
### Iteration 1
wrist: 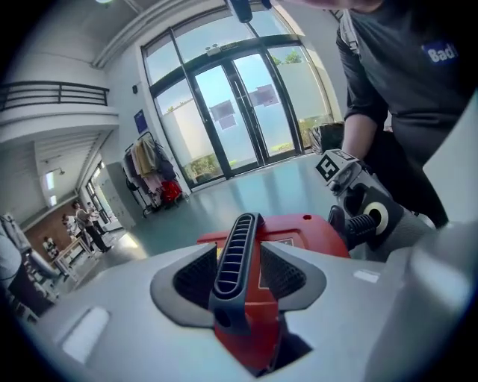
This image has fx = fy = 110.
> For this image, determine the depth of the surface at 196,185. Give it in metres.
Roughly 2.36 metres.
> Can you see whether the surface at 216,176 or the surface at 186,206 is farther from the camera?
The surface at 216,176.
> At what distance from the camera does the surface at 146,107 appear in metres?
Roughly 1.50 metres.

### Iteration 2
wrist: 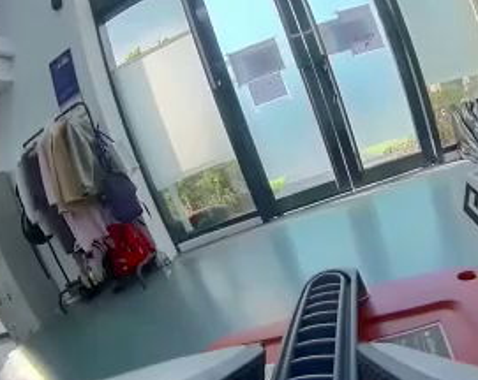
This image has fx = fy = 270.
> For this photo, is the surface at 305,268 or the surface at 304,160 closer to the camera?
The surface at 305,268.
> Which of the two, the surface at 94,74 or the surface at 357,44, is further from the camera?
The surface at 94,74.
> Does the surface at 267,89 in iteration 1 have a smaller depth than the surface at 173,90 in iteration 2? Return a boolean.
True
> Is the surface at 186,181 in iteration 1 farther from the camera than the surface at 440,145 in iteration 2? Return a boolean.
True
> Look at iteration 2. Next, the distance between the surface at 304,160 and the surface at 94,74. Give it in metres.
Roughly 1.90 metres.
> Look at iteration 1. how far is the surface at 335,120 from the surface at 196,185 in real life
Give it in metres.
Roughly 3.20 metres.
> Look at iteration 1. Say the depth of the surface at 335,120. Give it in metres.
Roughly 1.65 metres.
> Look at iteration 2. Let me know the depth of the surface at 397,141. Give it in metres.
Roughly 1.92 metres.
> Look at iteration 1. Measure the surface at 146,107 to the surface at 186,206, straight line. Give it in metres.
Roughly 2.06 metres.
